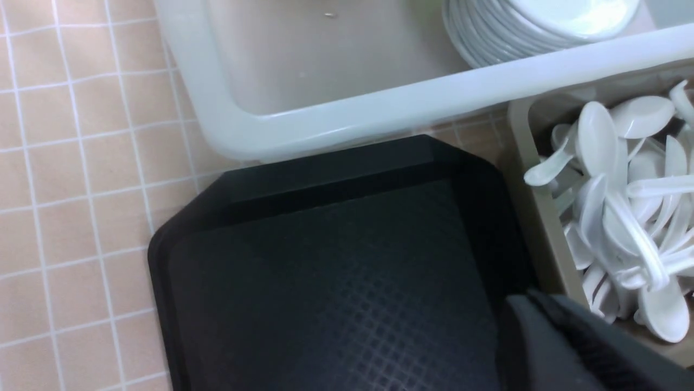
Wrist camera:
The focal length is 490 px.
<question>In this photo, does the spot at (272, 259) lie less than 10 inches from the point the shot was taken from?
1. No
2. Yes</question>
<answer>1. No</answer>
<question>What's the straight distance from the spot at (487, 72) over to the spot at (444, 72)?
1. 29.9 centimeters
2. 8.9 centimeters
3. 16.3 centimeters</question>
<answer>3. 16.3 centimeters</answer>
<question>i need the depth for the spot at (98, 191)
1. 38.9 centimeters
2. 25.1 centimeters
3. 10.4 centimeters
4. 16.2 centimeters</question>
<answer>1. 38.9 centimeters</answer>
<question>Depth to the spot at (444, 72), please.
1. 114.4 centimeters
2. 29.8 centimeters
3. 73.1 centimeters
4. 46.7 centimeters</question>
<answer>4. 46.7 centimeters</answer>
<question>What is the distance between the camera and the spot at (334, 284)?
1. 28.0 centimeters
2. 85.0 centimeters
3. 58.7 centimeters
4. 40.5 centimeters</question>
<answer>4. 40.5 centimeters</answer>
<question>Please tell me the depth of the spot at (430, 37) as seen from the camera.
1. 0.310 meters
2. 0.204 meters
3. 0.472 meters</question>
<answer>3. 0.472 meters</answer>
